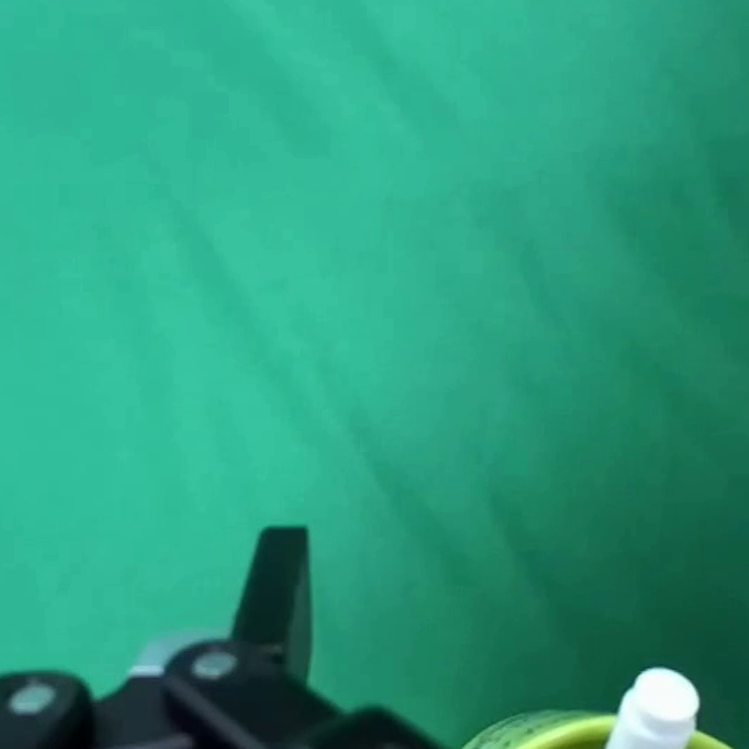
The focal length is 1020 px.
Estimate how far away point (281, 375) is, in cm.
33.6
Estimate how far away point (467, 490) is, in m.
0.329
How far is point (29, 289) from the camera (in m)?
0.342
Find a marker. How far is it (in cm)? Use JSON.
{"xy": [649, 725], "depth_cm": 19.8}
